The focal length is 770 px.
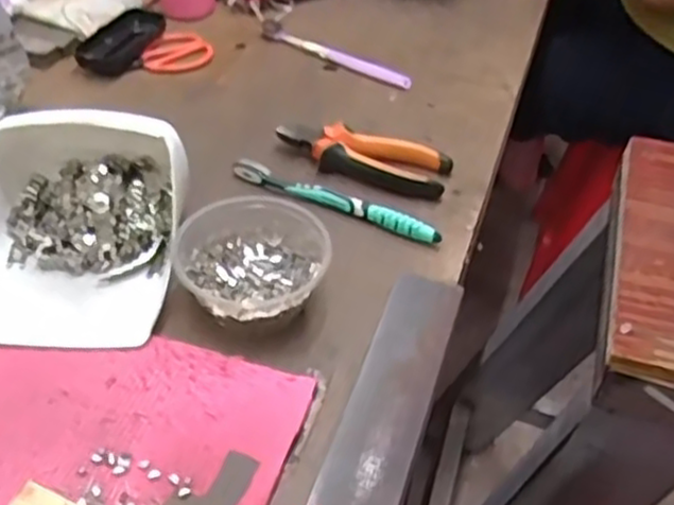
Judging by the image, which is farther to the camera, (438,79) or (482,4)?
(482,4)

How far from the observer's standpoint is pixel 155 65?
0.777 metres

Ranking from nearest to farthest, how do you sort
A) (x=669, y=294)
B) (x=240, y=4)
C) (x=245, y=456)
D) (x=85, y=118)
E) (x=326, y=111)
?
(x=245, y=456), (x=85, y=118), (x=669, y=294), (x=326, y=111), (x=240, y=4)

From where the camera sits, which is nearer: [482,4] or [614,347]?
[614,347]

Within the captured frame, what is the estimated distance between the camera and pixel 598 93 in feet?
3.930

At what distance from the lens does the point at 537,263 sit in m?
1.501

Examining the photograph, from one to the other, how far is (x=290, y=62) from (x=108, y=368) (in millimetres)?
438

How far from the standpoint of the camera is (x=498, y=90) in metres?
0.780

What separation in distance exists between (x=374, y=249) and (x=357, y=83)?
0.251 m

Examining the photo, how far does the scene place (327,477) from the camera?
45.6 cm

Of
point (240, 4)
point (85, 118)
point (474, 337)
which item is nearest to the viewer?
point (85, 118)

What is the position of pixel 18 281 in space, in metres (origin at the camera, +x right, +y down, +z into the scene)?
(-0.231, 0.021, 0.547)

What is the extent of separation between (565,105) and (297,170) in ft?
2.243

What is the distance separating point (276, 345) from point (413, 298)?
0.342 feet

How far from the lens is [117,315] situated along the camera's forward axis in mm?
527

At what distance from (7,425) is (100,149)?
0.240 m

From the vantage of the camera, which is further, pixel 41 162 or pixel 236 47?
pixel 236 47

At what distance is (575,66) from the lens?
1187 mm

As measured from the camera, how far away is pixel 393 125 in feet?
2.403

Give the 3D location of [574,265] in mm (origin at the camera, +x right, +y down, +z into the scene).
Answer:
(270, 15, 889)

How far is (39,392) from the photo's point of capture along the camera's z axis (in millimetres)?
477

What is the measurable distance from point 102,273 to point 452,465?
30.44 inches

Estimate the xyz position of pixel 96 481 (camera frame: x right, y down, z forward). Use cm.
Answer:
(-13.8, 13.1, 43.3)
